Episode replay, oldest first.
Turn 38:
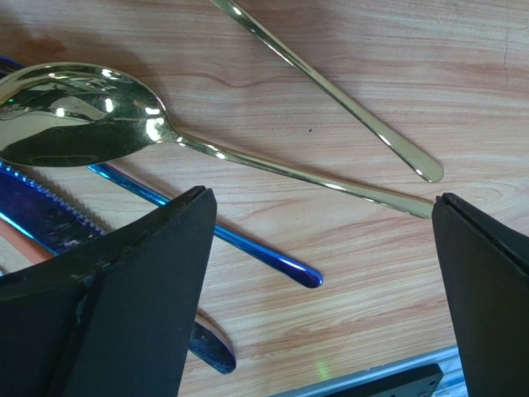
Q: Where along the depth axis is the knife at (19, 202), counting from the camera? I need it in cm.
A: The camera sees the knife at (19, 202) at a depth of 15.6 centimetres.
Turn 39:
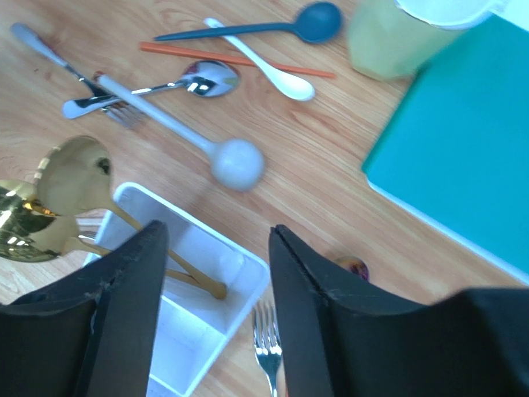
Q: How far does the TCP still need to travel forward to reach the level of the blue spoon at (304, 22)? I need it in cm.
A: The fingertips would draw even with the blue spoon at (304, 22) after a forward move of 26.0 centimetres.
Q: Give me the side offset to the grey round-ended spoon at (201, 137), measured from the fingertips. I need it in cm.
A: The left-right offset of the grey round-ended spoon at (201, 137) with respect to the end effector is 1.5 centimetres left.
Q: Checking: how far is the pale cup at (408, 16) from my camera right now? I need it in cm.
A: Seen from the camera, the pale cup at (408, 16) lies at a depth of 24.2 centimetres.
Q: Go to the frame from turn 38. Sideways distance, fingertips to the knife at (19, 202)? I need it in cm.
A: Relative to the jaws, the side-to-side position of the knife at (19, 202) is 10.6 centimetres left.
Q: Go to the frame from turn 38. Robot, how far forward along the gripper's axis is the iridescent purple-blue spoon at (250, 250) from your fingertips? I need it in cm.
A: For the fingertips to be even with the iridescent purple-blue spoon at (250, 250), the arm must advance 1.7 centimetres.
